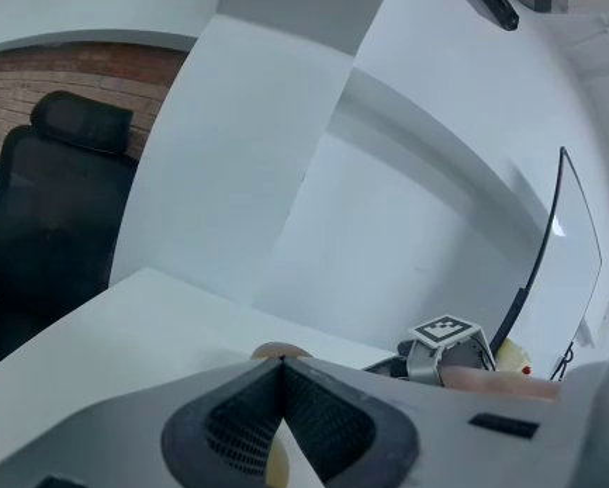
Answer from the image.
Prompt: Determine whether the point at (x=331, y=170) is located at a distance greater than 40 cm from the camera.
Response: yep

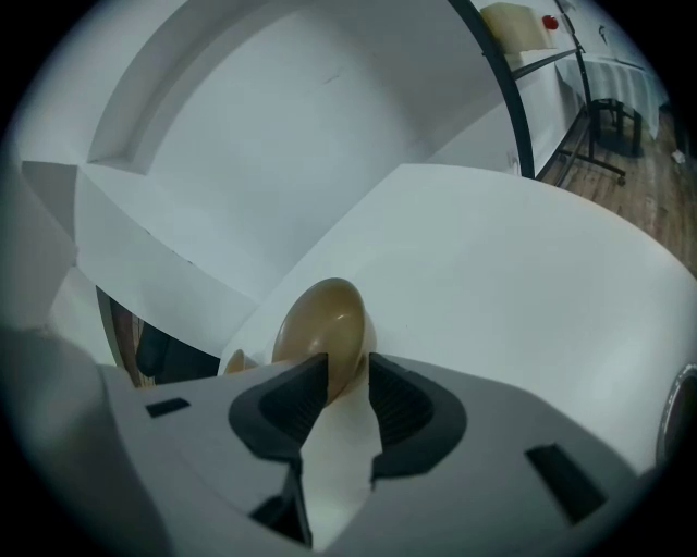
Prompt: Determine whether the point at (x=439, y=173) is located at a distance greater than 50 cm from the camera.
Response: nope

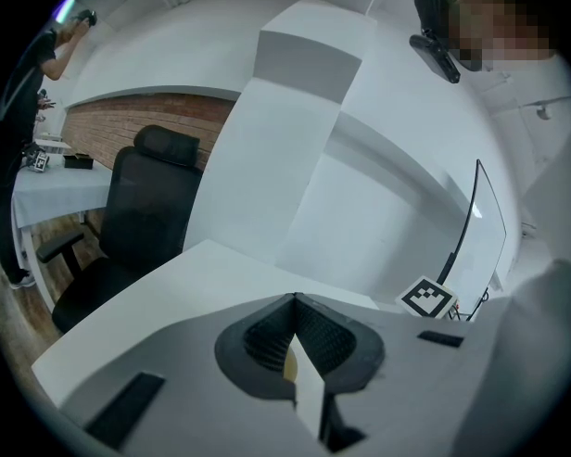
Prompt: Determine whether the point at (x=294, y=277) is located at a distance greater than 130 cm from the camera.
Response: nope

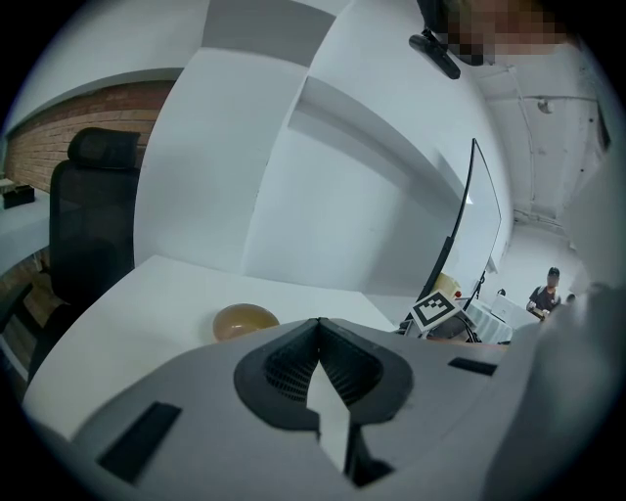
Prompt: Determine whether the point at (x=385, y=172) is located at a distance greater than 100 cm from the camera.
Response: nope

